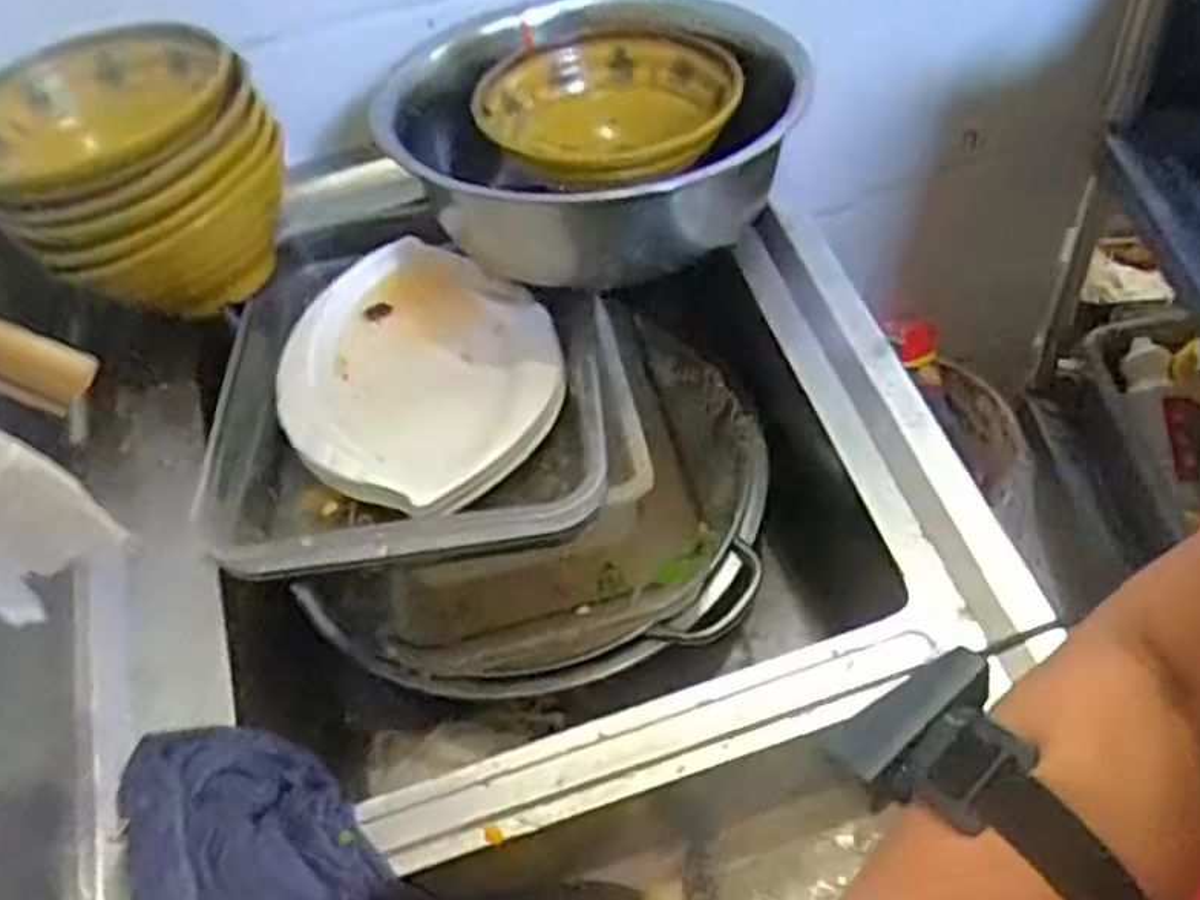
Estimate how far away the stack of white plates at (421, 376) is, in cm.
74.7
